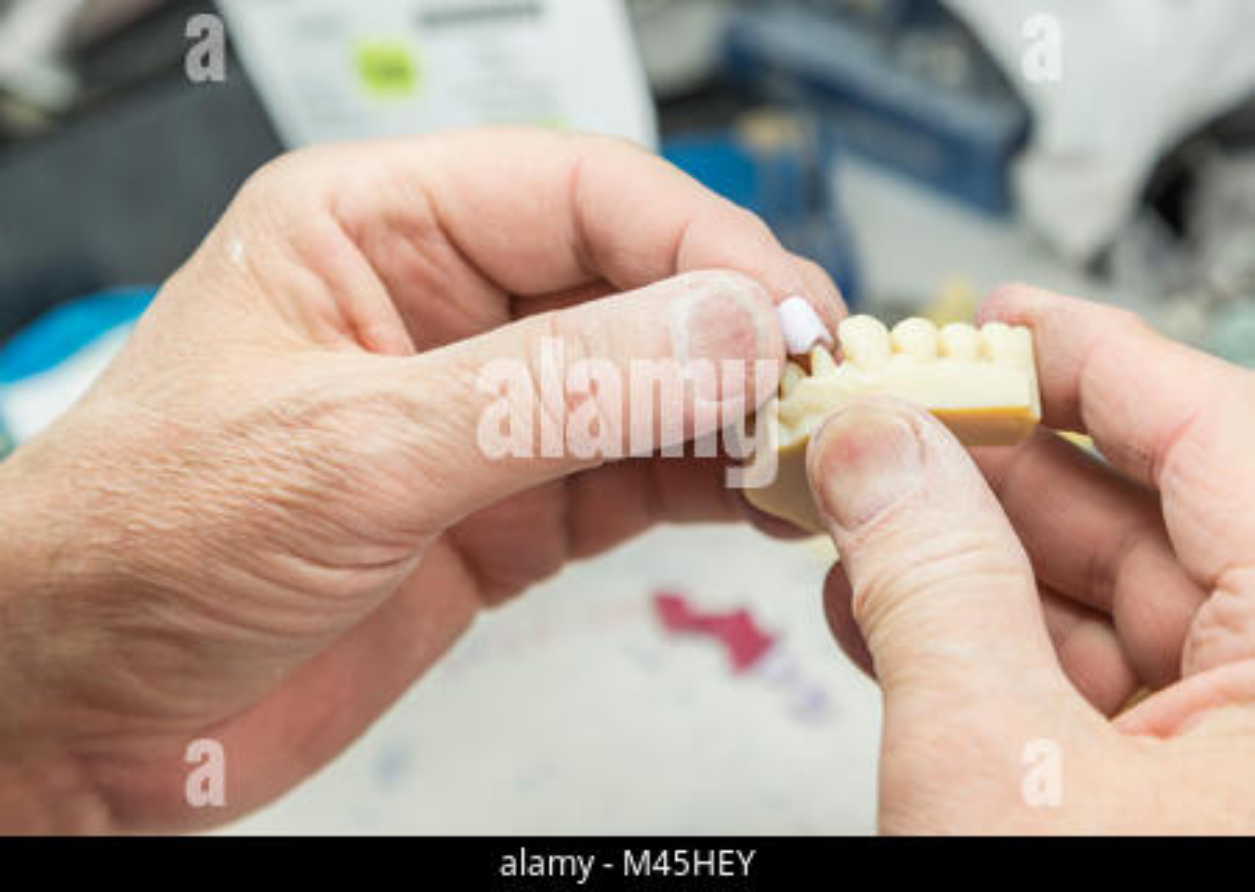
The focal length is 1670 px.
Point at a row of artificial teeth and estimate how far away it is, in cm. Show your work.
Pixel: (916, 347)
Endpoints: (787, 366), (1030, 338)
Size in the image = sqrt((1030 - 787)^2 + (366 - 338)^2) = 245 px
Physical size ≈ 4.1 cm
Distance = focal length * physical size / size in the image = 1670 * 4.1 / 245 = 27.9 cm
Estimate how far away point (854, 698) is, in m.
0.41
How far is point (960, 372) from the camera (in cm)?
27.2
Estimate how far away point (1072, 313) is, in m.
0.30
